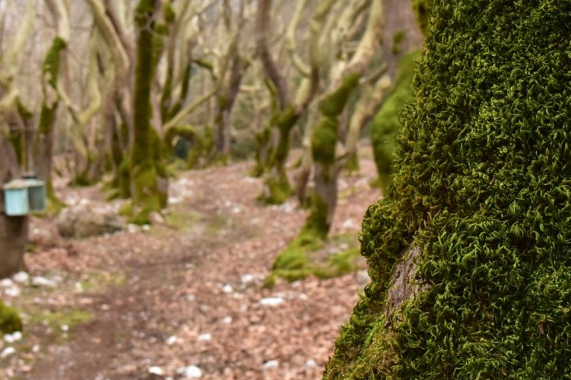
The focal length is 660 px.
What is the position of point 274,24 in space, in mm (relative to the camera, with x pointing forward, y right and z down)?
(23785, -412, -6022)

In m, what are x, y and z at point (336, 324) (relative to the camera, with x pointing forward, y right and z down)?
(5.85, 0.45, 1.19)

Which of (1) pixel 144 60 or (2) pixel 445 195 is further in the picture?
(1) pixel 144 60

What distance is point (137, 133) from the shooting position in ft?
40.8

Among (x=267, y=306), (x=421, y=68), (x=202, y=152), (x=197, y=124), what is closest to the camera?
(x=421, y=68)

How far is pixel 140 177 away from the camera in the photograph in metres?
12.5

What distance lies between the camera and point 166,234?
457 inches

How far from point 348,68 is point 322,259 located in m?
3.72

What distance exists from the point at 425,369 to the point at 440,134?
50 centimetres

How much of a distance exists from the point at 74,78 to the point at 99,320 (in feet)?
70.5

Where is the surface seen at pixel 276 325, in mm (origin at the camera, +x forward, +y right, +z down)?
(6326, -87, 1307)

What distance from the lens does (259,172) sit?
2013cm

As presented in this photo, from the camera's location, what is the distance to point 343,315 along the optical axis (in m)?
6.03

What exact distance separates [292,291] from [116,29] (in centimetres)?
724

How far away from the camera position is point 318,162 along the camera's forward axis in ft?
30.0

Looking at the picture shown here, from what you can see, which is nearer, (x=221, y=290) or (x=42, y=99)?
(x=221, y=290)

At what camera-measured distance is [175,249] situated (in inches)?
417

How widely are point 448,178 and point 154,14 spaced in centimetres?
1054

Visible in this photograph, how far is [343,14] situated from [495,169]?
1503cm

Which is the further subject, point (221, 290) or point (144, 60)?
point (144, 60)

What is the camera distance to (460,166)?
139 centimetres

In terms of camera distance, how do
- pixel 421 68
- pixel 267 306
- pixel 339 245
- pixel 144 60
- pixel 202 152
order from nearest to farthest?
pixel 421 68
pixel 267 306
pixel 339 245
pixel 144 60
pixel 202 152

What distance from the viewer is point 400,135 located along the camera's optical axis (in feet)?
5.24
